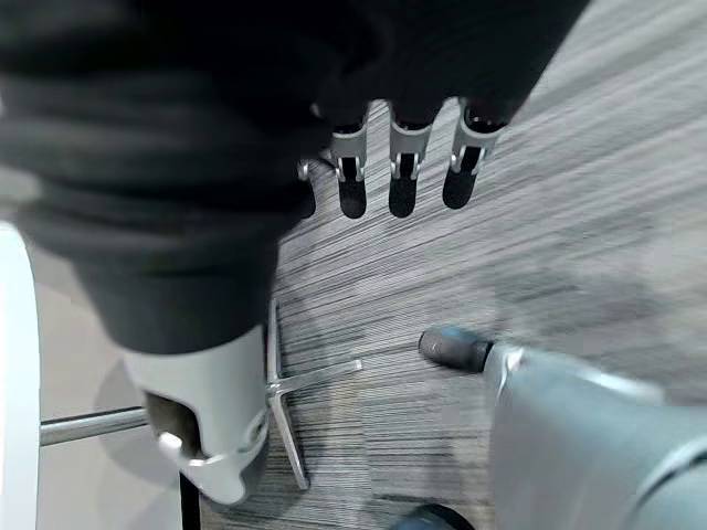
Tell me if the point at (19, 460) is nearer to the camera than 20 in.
yes
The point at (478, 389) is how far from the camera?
573 mm
